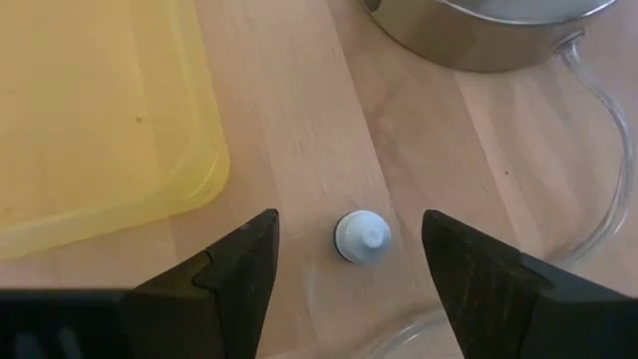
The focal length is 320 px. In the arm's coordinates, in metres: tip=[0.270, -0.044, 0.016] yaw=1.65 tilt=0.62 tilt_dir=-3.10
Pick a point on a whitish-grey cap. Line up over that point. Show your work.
Whitish-grey cap: pixel (364, 237)
Spot straight below the gripper: (345, 238)
Offset right in the picture ≈ 0.007 m
Offset up in the picture ≈ 0.000 m
Picture right, in the arm's axes = (cos(yaw), sin(yaw)) = (cos(1.65), sin(1.65)) = (-0.079, 0.997)
Picture up, in the arm's axes = (-sin(yaw), cos(yaw)) = (-0.997, -0.079)
Move = offset right * picture right + offset up * picture up = 0.007 * (-0.079, 0.997) + 0.000 * (-0.997, -0.079) = (-0.001, 0.007) m
Goal = tip + move = (0.270, -0.044) + (-0.001, 0.007) = (0.269, -0.037) m
Distance to move = sqrt((-0.001)^2 + 0.007^2) = 0.007 m
Lined up before moving (within 0.02 m)? 0.007 < 0.02, so yes
